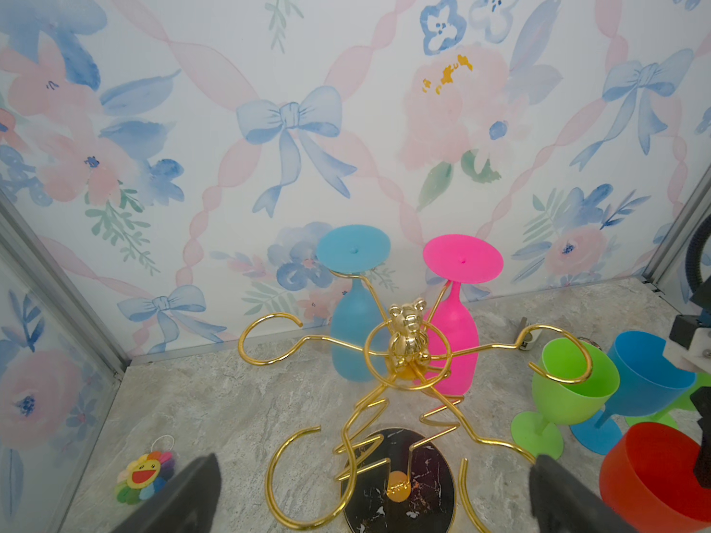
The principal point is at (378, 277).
Give me the position of the green cup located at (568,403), taking the gripper's closed fingertip point as the reference, in cm along the camera axes (x right, y down, z forward).
(23.0, 7.5, 28.6)
